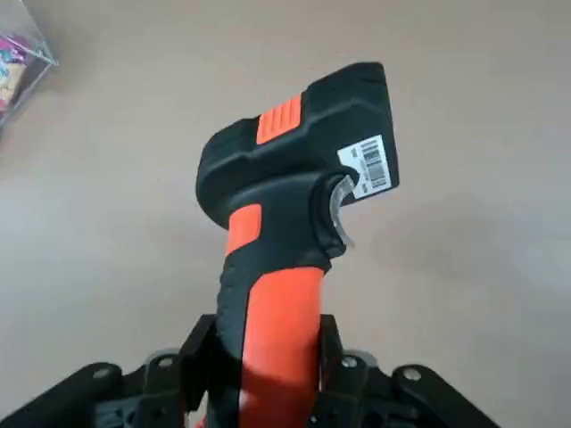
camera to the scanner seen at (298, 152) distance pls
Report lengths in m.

approx. 0.136 meters

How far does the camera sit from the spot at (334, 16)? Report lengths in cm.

approx. 41.3 centimeters

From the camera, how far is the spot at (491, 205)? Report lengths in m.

approx. 0.345 meters

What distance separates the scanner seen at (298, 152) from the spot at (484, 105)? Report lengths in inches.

approx. 12.1 inches

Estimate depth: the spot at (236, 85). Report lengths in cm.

approx. 45.2 centimeters

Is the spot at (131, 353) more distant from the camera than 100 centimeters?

nope

